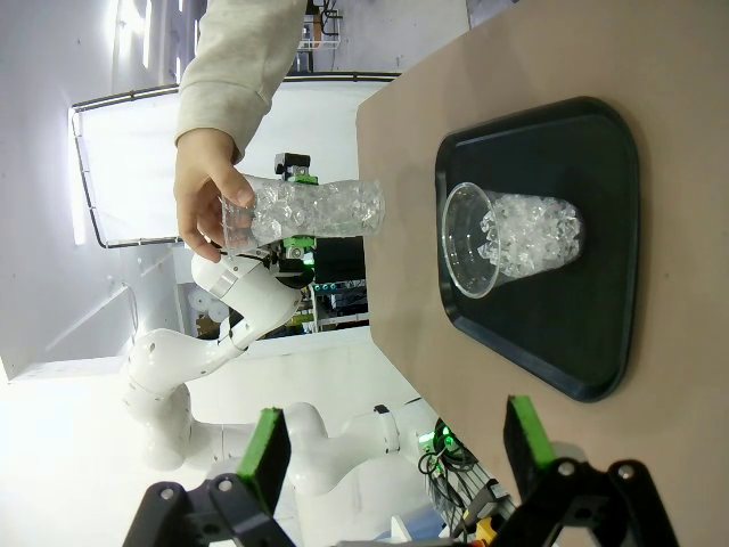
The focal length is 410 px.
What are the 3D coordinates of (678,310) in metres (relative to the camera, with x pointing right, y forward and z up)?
(0.227, 0.234, -0.018)

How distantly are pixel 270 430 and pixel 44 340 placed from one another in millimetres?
3003

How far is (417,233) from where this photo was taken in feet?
2.244

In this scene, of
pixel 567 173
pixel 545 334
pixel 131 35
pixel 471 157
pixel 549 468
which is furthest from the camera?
pixel 131 35

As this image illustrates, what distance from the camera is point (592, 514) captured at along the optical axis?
0.081m

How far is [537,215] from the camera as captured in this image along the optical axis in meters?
0.304

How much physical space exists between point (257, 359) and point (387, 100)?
1.426m

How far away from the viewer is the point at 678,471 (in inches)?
9.02

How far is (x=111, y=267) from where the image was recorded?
3425 millimetres

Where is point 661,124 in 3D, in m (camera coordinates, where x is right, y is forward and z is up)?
(0.213, 0.222, 0.115)

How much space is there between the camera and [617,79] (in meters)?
0.249

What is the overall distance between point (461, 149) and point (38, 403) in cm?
231.1

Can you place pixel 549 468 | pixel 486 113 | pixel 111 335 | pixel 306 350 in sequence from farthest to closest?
pixel 111 335 > pixel 306 350 > pixel 486 113 > pixel 549 468

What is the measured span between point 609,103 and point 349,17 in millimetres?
4541

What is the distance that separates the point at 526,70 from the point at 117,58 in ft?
15.313

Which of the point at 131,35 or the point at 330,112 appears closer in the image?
the point at 330,112

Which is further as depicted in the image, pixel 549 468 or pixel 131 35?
pixel 131 35

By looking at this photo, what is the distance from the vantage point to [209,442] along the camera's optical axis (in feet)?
2.586

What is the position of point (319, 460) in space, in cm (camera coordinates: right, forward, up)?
(-9.1, 78.1, -35.9)

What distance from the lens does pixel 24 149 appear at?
6.372 feet

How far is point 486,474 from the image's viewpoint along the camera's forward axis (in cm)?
74.0

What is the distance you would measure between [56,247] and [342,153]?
2215mm
